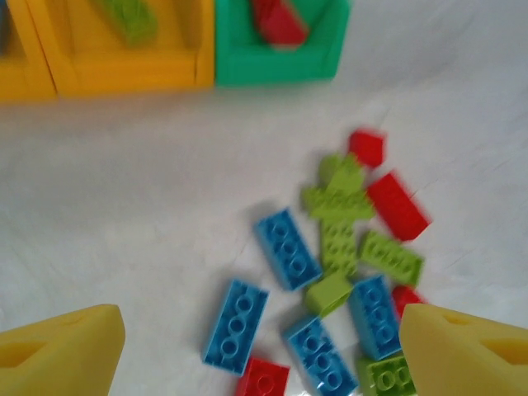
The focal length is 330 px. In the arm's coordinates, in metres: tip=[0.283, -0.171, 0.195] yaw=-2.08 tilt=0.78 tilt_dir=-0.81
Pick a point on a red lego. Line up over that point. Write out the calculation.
Red lego: pixel (265, 379)
Going straight down, the gripper lands at: (196, 304)
Gap right in the image ≈ 0.052 m
Gap up in the image ≈ -0.054 m
Image right, in the arm's axes = (cos(yaw), sin(yaw)) = (cos(-2.08), sin(-2.08)) = (-0.487, -0.873)
Image up, in the arm's axes = (-sin(yaw), cos(yaw)) = (0.873, -0.487)
Move = gap right × image right + gap up × image up = 0.052 × (-0.487, -0.873) + (-0.054) × (0.873, -0.487) = (-0.072, -0.019) m
New position = tip + move = (0.283, -0.171) + (-0.072, -0.019) = (0.211, -0.190) m
Distance to move = √((-0.072)² + (-0.019)²) = 0.074 m
Lined up before moving (within 0.02 m)? 0.074 ≥ 0.02, so no
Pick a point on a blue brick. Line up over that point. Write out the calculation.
Blue brick: pixel (228, 350)
Going straight down, the gripper lands at: (196, 304)
Gap right in the image ≈ 0.023 m
Gap up in the image ≈ -0.033 m
Image right, in the arm's axes = (cos(yaw), sin(yaw)) = (cos(-2.08), sin(-2.08)) = (-0.487, -0.873)
Image up, in the arm's axes = (-sin(yaw), cos(yaw)) = (0.873, -0.487)
Move = gap right × image right + gap up × image up = 0.023 × (-0.487, -0.873) + (-0.033) × (0.873, -0.487) = (-0.040, -0.004) m
New position = tip + move = (0.283, -0.171) + (-0.040, -0.004) = (0.243, -0.175) m
Distance to move = √((-0.040)² + (-0.004)²) = 0.040 m
Lined up before moving (within 0.02 m)? 0.040 ≥ 0.02, so no
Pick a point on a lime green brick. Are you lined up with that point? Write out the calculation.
Lime green brick: pixel (382, 252)
Going straight down, the gripper lands at: (196, 304)
Gap right in the image ≈ 0.170 m
Gap up in the image ≈ 0.044 m
Image right, in the arm's axes = (cos(yaw), sin(yaw)) = (cos(-2.08), sin(-2.08)) = (-0.487, -0.873)
Image up, in the arm's axes = (-sin(yaw), cos(yaw)) = (0.873, -0.487)
Move = gap right × image right + gap up × image up = 0.170 × (-0.487, -0.873) + 0.044 × (0.873, -0.487) = (-0.044, -0.170) m
New position = tip + move = (0.283, -0.171) + (-0.044, -0.170) = (0.239, -0.341) m
Distance to move = √((-0.044)² + (-0.170)²) = 0.176 m
Lined up (within 0.02 m)? 0.176 ≥ 0.02, so no
